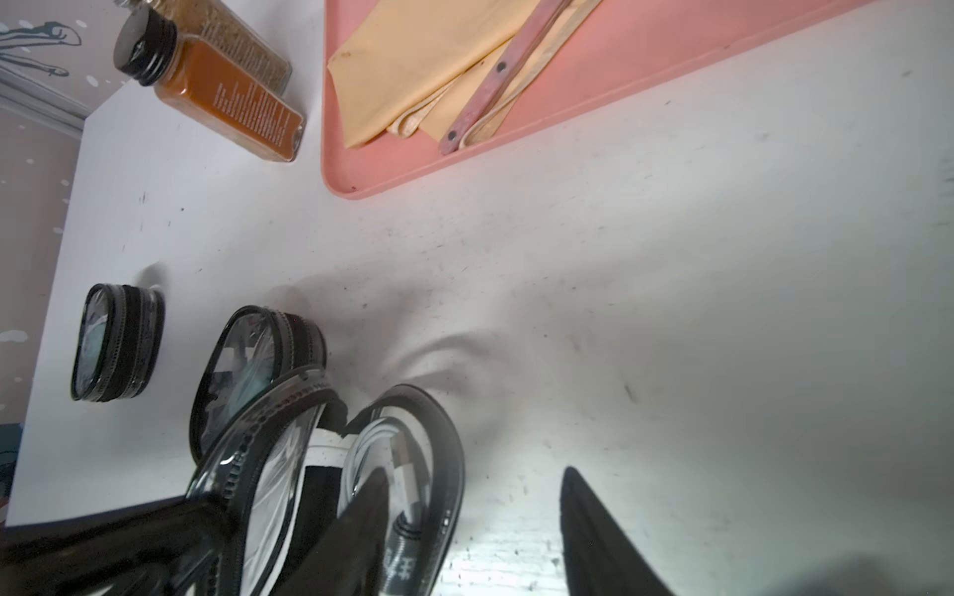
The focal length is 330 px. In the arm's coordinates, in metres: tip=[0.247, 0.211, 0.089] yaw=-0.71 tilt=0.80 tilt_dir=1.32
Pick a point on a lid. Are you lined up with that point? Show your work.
Lid: at (144, 50)
Going straight down, the gripper lands at: (544, 441)
Error right in the image ≈ -0.208 m
Error up in the image ≈ 0.208 m
Image right, in the arm's axes = (cos(yaw), sin(yaw)) = (cos(-0.71), sin(-0.71)) = (0.758, -0.652)
Image up, in the arm's axes = (-sin(yaw), cos(yaw)) = (0.652, 0.758)
Move = error right × image right + error up × image up = -0.208 × (0.758, -0.652) + 0.208 × (0.652, 0.758) = (-0.022, 0.293) m
Goal = tip + move = (0.247, 0.211) + (-0.022, 0.293) = (0.225, 0.504) m
Distance to move = √((-0.022)² + 0.293²) = 0.294 m
Lined up (within 0.02 m)? 0.294 ≥ 0.02, so no
